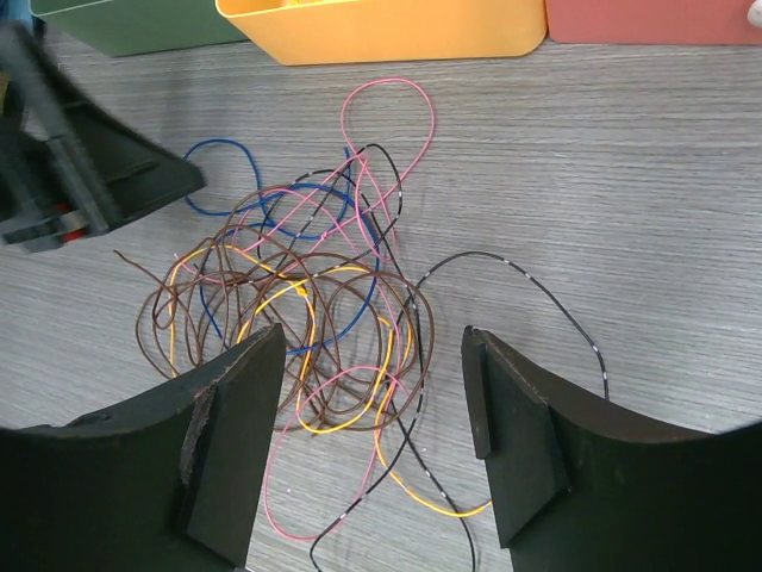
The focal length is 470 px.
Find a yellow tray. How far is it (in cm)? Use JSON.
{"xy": [303, 32], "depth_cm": 26.6}
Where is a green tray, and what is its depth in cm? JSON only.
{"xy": [117, 26], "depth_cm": 33.1}
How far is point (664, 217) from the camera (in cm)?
22.2
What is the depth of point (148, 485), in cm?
6.5
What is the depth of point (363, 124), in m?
0.289
